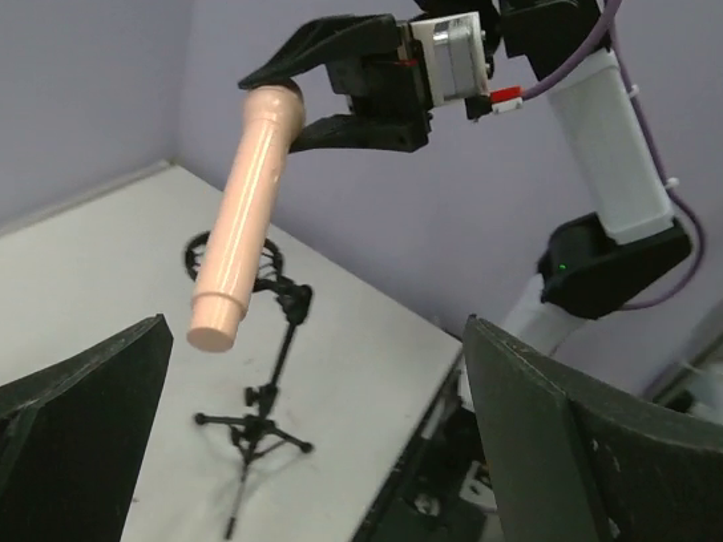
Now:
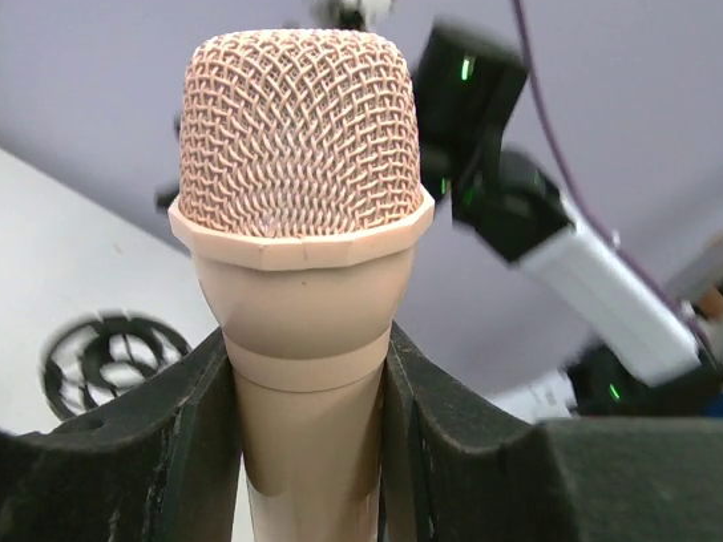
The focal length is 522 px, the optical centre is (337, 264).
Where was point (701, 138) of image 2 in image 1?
out of view
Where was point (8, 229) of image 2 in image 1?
[184, 218]
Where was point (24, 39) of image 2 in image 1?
[206, 82]
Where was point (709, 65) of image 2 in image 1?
out of view
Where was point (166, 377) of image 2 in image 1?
on the gripper
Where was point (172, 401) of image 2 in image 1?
on the gripper
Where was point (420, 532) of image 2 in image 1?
on the gripper
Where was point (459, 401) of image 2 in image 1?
on the gripper
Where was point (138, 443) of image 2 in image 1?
on the gripper
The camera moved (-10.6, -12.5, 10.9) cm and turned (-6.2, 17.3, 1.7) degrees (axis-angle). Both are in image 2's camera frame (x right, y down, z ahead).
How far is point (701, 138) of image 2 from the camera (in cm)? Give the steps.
In image 1: out of view, so can't triangulate
Depth by eye ≈ 64.1 cm
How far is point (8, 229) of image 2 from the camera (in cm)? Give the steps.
In image 1: (184, 218)
Lens distortion: small
Without the rotation = (184, 218) rotated by (6.2, -17.3, -1.7) degrees = (-18, 156)
Shift in y = 156 - 229 = -73 px
Pixels from centre = 156 - 264 = -108 px
Depth = (focal length * move down - pixels from centre * move ahead) / shift = (522 * (-12.5) - (-108) * 10.9) / (-73) = (-6525 - (-1177.2)) / (-73) = -5347.8 / (-73) = 73.3 cm
